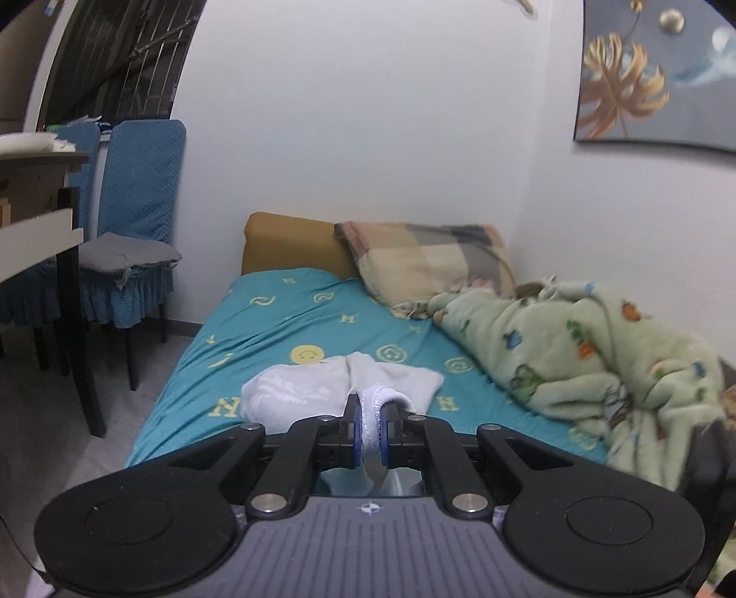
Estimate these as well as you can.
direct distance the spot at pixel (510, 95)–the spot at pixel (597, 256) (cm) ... 82.9
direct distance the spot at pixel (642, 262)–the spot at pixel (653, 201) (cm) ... 19.8
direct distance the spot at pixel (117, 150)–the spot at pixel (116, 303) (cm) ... 70.0
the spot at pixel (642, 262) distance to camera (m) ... 0.774
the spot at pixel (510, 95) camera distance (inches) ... 46.7
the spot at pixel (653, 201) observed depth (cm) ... 71.4
